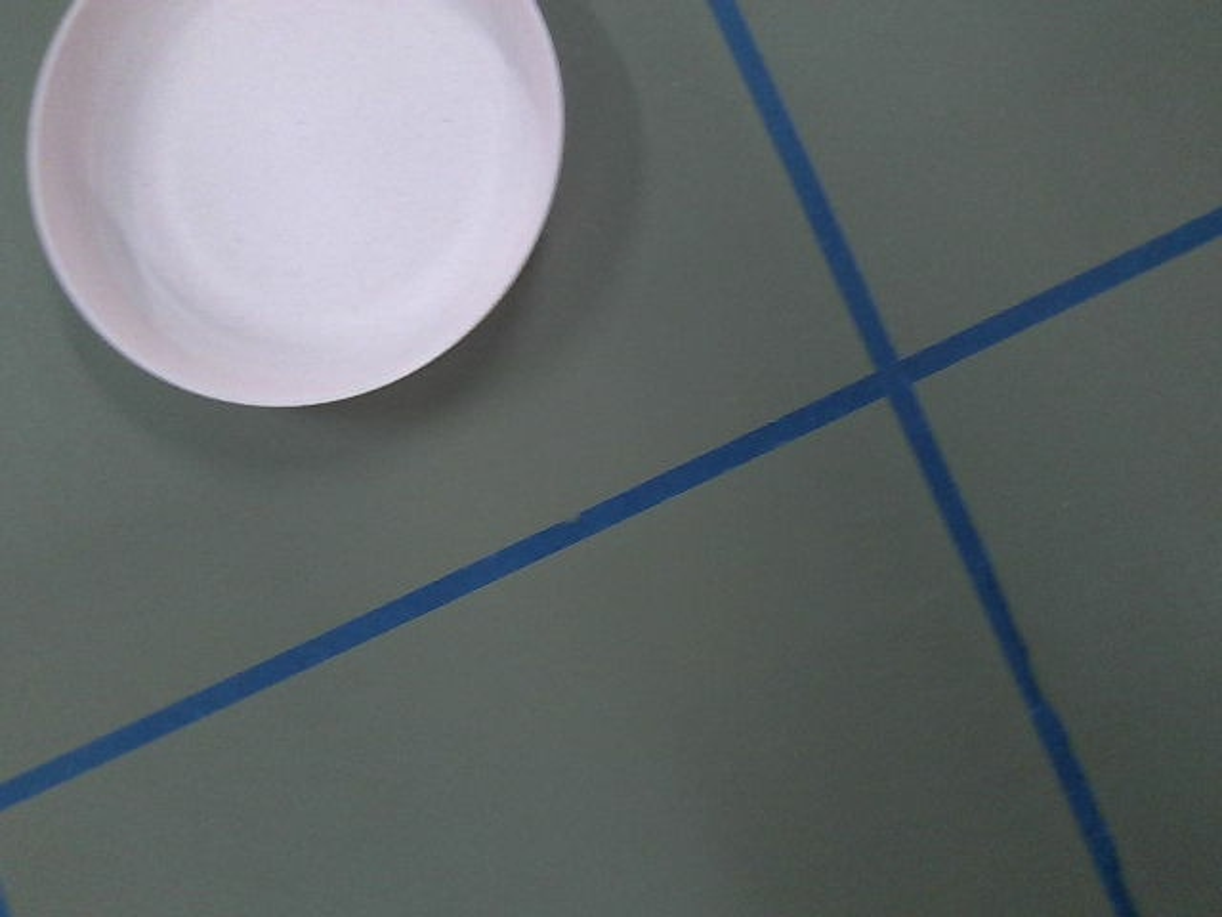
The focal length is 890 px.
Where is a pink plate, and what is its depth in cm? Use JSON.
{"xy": [291, 195], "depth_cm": 34.9}
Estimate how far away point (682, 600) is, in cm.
34.8
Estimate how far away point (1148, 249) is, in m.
0.342
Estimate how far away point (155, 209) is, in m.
0.348
